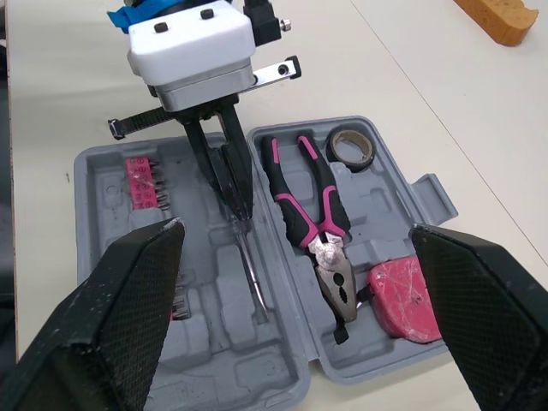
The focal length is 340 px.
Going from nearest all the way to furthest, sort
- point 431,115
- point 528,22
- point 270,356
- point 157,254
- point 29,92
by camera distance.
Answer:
point 157,254
point 270,356
point 29,92
point 431,115
point 528,22

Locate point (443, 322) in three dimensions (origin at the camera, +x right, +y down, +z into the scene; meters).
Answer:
(0.043, 0.029, 0.085)

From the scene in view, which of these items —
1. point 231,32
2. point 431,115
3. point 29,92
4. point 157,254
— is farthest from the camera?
point 431,115

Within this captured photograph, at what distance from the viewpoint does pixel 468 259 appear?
73mm

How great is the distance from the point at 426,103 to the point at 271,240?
0.253 metres

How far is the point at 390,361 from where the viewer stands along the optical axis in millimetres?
207

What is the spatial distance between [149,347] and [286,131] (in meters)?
0.232

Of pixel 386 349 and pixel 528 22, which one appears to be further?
pixel 528 22

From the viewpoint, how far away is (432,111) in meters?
0.356

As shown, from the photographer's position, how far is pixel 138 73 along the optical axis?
0.439 ft

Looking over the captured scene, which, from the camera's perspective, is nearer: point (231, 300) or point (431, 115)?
point (231, 300)

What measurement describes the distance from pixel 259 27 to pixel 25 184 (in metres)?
0.207

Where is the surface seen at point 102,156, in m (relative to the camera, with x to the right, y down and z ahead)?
(-0.124, -0.037, 0.242)

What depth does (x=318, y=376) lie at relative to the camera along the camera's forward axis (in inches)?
8.22

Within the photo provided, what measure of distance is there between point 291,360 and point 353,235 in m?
0.100

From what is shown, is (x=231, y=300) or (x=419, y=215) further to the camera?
(x=419, y=215)

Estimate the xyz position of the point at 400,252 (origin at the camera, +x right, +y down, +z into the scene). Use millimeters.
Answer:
(93, 33, 246)

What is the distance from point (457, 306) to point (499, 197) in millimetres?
288

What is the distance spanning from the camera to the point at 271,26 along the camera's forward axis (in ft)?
0.500

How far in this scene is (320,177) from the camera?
26.5 cm

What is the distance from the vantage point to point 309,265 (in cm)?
22.9

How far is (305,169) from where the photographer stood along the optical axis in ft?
0.897

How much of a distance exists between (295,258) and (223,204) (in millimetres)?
65
